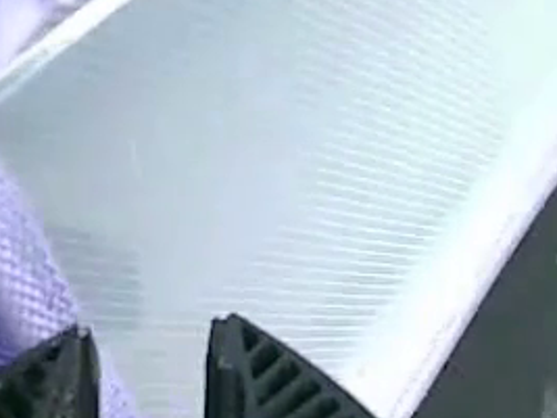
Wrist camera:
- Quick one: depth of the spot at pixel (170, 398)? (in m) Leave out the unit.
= 0.175
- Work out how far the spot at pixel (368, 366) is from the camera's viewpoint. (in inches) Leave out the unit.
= 9.1
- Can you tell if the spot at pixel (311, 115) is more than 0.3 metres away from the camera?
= no
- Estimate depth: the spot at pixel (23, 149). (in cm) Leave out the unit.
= 14.2
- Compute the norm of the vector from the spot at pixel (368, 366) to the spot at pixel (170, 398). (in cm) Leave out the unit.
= 7.0
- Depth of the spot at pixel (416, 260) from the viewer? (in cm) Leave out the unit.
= 24.0
